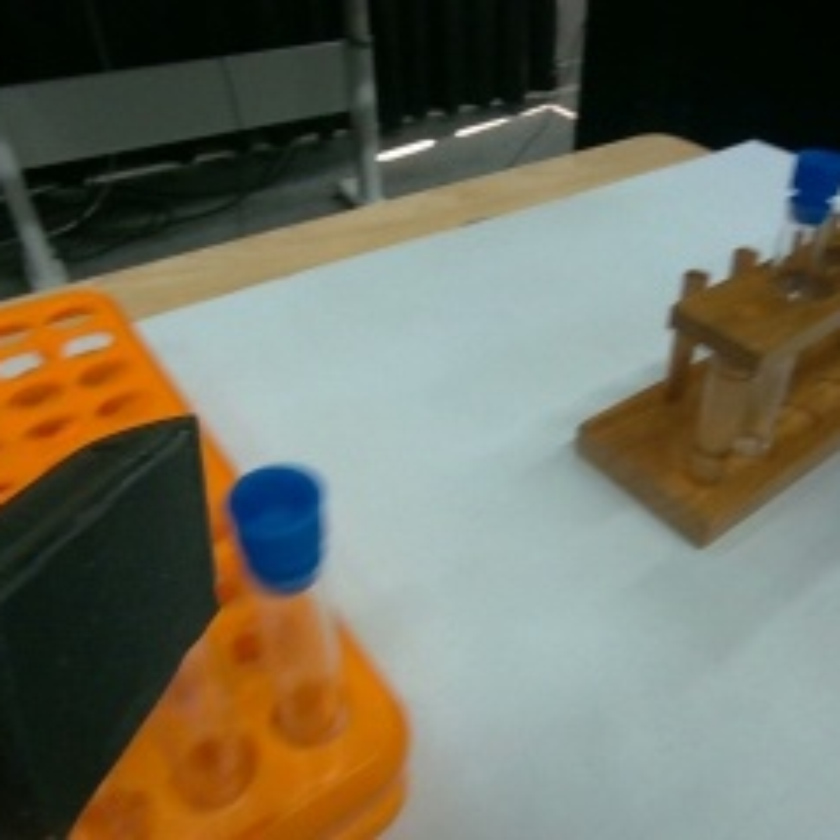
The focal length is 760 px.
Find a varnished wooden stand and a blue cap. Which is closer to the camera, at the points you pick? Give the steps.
Varnished wooden stand: at (813, 393), depth ≈ 32.5 cm
Blue cap: at (274, 495), depth ≈ 12.9 cm
Compare the depths: 12.9 < 32.5
Closer: blue cap
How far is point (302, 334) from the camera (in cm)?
37.3
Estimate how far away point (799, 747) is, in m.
0.218
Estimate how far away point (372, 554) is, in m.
0.267
